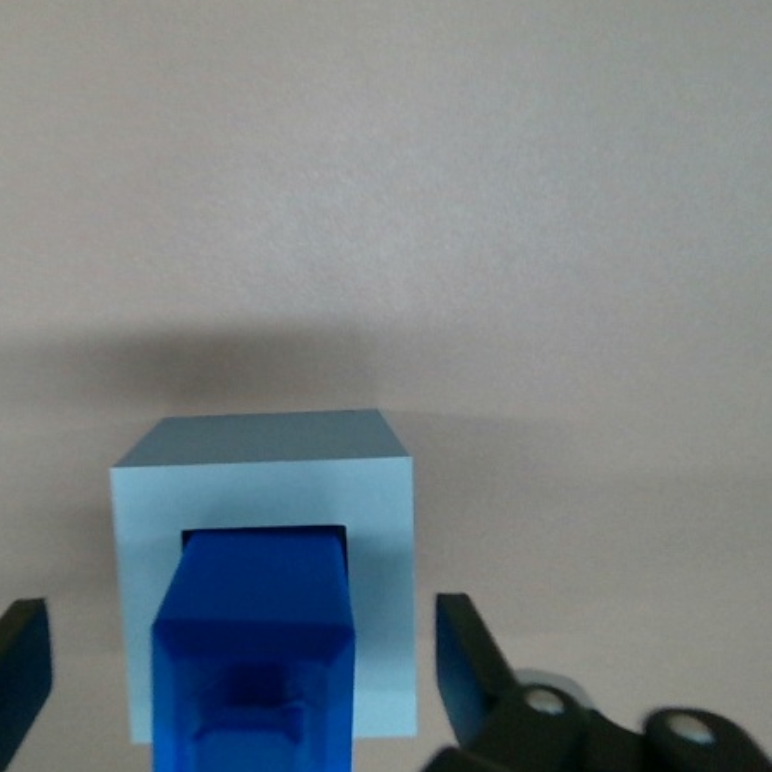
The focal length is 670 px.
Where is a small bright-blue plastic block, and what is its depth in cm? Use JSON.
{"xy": [254, 635], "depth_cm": 14.5}
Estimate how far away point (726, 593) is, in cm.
28.5
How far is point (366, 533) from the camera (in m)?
0.202
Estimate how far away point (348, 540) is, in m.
0.202
